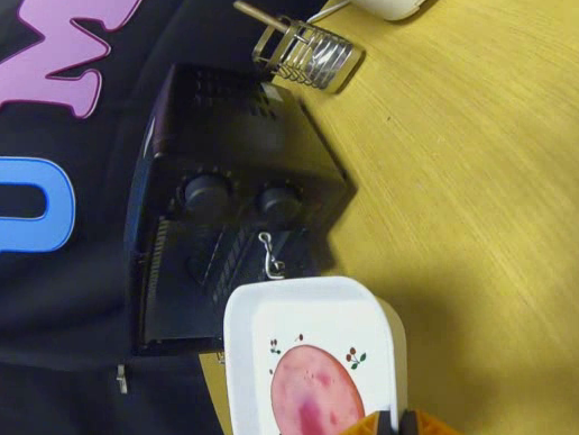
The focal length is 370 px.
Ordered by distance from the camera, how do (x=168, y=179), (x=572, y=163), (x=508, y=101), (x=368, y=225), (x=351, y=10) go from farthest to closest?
(x=351, y=10)
(x=368, y=225)
(x=168, y=179)
(x=508, y=101)
(x=572, y=163)

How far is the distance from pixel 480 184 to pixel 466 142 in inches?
1.69

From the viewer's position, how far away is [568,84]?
18.1 centimetres

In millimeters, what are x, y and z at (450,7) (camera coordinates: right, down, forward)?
(131, -243, 279)

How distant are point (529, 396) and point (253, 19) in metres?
0.781

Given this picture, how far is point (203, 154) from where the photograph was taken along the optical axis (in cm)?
27.7

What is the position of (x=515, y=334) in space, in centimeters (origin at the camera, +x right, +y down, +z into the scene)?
(14.9, 8.9, 20.1)

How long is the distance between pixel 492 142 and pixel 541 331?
0.159m

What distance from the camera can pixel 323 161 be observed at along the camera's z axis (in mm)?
352

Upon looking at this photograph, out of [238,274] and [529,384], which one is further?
[238,274]

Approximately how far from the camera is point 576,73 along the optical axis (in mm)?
175

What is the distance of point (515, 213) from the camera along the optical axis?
212mm

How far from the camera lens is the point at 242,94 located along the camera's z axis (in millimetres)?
400

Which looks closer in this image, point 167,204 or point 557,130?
point 557,130

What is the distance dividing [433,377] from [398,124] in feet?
0.855

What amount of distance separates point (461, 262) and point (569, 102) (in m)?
0.157

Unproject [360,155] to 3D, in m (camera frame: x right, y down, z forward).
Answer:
(0.069, -0.073, 0.366)

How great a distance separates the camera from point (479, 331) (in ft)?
0.746

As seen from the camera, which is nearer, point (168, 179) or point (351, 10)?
point (168, 179)

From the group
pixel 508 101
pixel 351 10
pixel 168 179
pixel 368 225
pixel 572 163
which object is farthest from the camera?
pixel 351 10

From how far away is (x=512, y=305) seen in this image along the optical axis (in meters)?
0.207

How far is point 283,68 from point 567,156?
0.344 m

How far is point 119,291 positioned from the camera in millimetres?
1006
